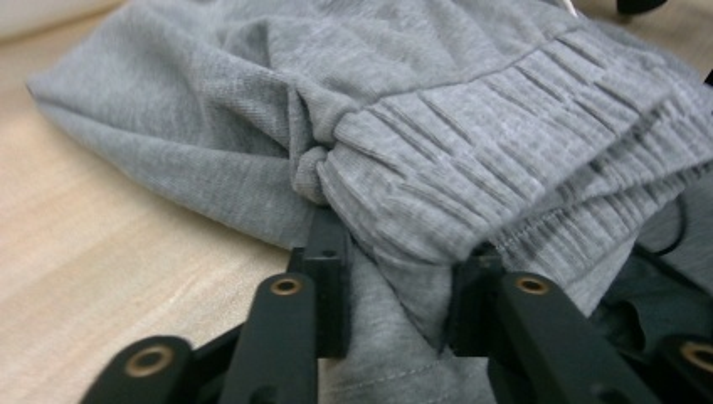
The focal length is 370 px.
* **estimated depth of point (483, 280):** 0.07 m.
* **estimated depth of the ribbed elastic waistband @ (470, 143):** 0.09 m.
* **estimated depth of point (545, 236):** 0.09 m.
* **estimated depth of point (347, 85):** 0.10 m.
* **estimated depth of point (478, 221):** 0.08 m.
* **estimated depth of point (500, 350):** 0.07 m.
